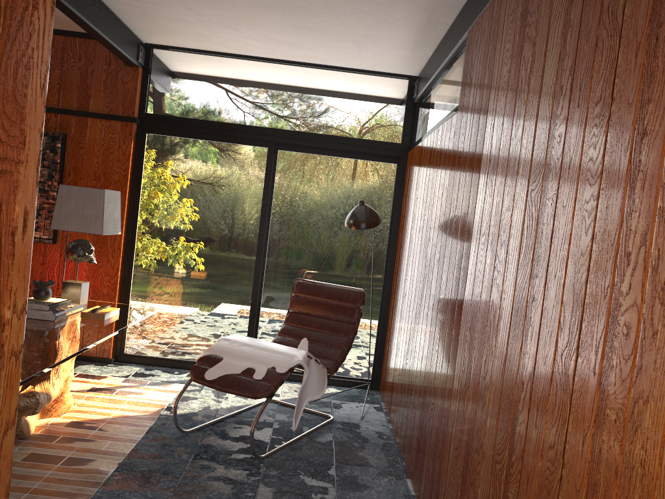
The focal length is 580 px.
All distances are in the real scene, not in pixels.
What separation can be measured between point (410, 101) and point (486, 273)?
2.81 meters

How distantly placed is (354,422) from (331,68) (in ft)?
8.94

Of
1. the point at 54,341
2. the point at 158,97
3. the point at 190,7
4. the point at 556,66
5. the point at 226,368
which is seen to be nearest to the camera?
the point at 556,66

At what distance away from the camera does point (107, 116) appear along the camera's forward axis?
4.52 meters

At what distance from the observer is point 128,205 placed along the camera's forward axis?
4.64 metres

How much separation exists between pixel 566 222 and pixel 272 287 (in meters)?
3.46

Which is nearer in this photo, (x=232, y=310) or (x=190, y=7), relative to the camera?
(x=190, y=7)

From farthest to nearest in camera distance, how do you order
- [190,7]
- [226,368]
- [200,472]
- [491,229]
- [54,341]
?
[190,7] → [226,368] → [200,472] → [54,341] → [491,229]

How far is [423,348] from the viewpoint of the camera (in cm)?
313

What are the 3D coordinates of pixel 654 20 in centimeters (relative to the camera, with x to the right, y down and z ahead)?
(66, -47, 118)

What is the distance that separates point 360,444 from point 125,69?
3.33m

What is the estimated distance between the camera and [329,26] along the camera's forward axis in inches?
146

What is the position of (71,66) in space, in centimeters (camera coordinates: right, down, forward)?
(-205, -143, 452)

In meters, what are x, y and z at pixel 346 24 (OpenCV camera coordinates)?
(0.09, -1.42, 3.63)

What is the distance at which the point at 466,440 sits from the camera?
2144mm

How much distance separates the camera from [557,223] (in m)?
1.54

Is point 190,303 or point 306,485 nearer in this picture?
point 306,485

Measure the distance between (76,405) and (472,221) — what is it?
273cm

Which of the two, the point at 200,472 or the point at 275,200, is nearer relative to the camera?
the point at 200,472

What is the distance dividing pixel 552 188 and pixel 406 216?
2.74m

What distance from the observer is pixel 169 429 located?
3.40 m

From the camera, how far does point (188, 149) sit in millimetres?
4644

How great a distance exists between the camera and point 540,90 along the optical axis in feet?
5.87
